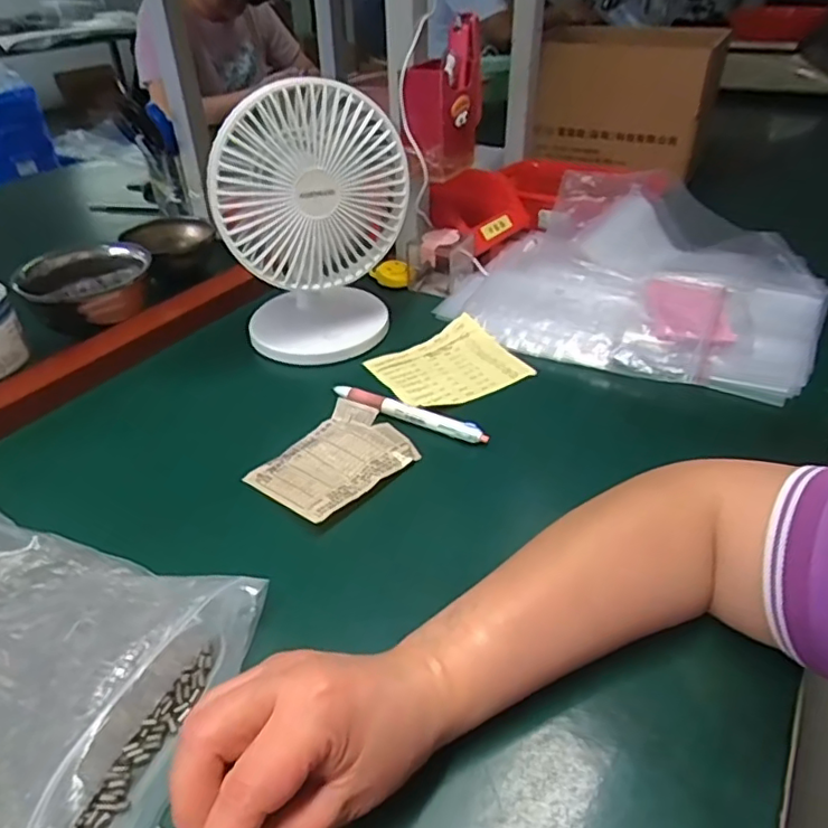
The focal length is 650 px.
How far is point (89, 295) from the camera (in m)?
0.633
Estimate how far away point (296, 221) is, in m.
0.514
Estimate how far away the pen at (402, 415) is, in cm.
52.0
